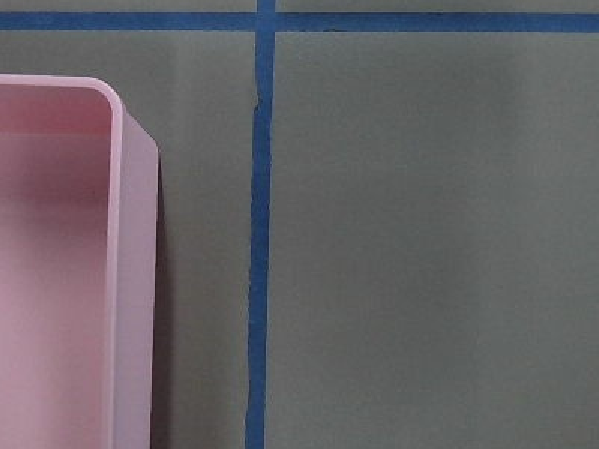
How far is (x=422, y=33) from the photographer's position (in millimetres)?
366

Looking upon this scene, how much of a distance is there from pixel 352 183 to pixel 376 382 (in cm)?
10.4

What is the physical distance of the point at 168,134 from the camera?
36.9 cm

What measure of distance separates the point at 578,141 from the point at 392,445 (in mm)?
185

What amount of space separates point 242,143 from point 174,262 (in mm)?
73

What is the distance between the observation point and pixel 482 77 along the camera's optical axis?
36.6 centimetres

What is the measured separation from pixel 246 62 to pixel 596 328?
0.751ft

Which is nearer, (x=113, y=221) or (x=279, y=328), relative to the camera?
(x=113, y=221)

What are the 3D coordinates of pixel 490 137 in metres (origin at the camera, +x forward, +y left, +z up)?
(0.366, -0.100, 0.046)

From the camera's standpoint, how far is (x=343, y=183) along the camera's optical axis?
0.37m

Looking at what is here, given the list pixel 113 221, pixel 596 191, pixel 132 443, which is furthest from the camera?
pixel 596 191

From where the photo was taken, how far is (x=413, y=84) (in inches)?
14.43

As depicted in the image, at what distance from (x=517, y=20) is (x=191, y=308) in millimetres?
230

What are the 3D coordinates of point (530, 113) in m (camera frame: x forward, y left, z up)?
(0.365, -0.121, 0.058)

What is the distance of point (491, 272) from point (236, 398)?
0.15 metres

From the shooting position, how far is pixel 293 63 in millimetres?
368

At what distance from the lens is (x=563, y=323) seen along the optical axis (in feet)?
1.20

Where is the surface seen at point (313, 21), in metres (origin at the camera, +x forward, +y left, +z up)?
(0.367, -0.007, 0.109)

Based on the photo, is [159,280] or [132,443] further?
[159,280]

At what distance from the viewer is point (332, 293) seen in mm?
368

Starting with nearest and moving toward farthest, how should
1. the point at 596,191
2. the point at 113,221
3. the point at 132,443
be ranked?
the point at 113,221 → the point at 132,443 → the point at 596,191

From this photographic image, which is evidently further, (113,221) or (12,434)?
(12,434)

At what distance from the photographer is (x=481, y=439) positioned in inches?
14.46
